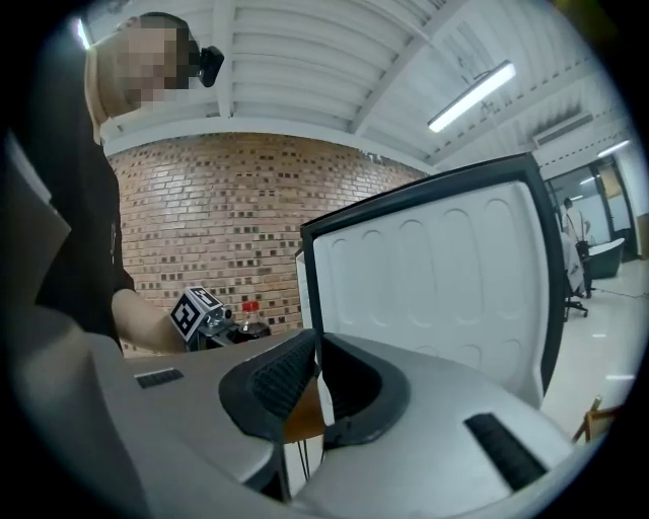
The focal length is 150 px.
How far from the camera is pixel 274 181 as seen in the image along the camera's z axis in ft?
3.90

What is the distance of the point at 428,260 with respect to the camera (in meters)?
0.18

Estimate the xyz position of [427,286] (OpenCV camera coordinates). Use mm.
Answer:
(144, 42, 182)

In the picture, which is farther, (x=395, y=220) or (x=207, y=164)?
(x=207, y=164)

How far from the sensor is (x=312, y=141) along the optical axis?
4.530ft

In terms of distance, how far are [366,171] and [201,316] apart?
1.85 metres

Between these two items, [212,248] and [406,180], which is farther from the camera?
[406,180]

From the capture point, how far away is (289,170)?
125.0cm

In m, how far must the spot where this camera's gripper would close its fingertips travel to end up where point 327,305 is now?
0.18

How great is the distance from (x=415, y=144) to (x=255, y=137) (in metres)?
2.42

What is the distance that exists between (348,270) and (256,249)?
3.220 feet

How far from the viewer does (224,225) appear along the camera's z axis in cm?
102.0

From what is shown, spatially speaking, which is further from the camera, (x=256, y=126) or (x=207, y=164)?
(x=256, y=126)

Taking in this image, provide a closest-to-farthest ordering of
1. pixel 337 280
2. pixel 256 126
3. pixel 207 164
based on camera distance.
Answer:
pixel 337 280 < pixel 207 164 < pixel 256 126

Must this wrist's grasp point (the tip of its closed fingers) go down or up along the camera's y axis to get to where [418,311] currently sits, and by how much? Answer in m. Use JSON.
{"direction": "down", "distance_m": 0.026}

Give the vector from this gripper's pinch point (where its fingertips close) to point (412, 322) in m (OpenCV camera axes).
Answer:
(0.137, 0.044, 0.084)

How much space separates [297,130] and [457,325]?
1.90m

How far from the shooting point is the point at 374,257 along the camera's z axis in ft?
0.77

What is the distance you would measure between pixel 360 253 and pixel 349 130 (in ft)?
7.15

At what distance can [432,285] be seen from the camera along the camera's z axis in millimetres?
177

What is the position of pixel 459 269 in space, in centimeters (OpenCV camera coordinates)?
(17.5, 1.8, 15.5)

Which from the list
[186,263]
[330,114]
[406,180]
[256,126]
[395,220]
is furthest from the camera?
[406,180]

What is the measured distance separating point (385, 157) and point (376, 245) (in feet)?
6.94

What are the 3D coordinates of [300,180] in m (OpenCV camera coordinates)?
(-0.185, -0.661, 1.273)

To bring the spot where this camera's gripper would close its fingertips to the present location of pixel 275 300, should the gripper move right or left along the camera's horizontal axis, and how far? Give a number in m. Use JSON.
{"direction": "left", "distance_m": 0.336}

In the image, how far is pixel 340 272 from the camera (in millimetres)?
273

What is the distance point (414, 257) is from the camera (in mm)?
195
